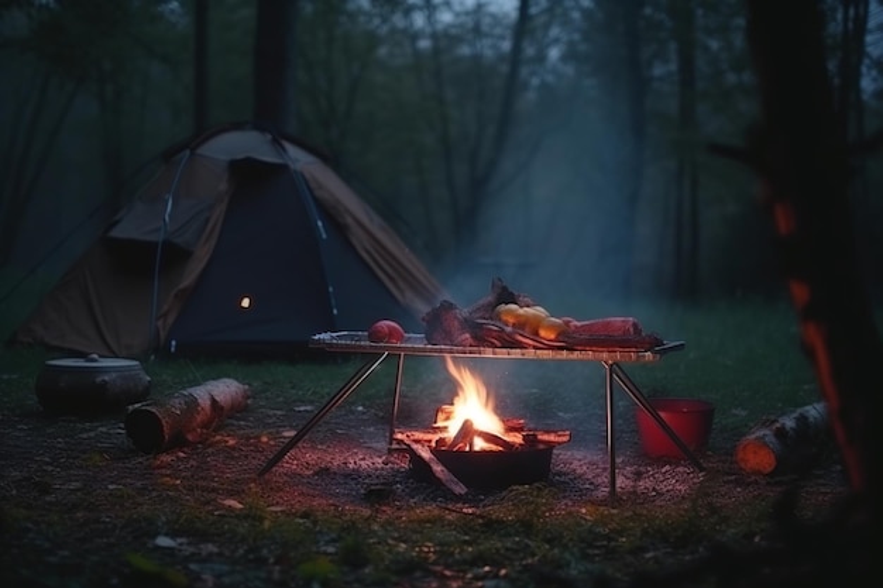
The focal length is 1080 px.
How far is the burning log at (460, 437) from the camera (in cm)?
573.4
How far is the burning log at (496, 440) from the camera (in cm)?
572.7
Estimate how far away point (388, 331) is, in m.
5.582
